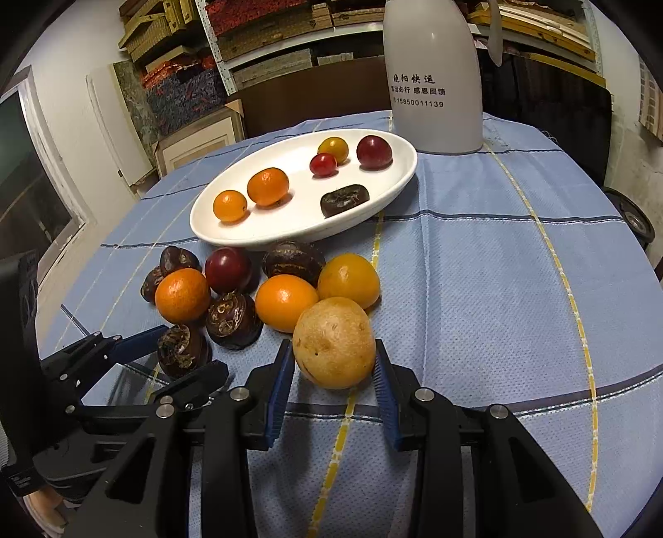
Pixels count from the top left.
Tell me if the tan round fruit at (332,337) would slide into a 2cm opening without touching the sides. No.
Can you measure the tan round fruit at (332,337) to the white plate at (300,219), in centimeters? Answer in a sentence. The vector from the tan round fruit at (332,337) to the white plate at (300,219) has a length of 15.9cm.
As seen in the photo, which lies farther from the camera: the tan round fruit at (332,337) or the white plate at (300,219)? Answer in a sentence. Comparing how far the tan round fruit at (332,337) and the white plate at (300,219) are from the camera, the farther is the white plate.
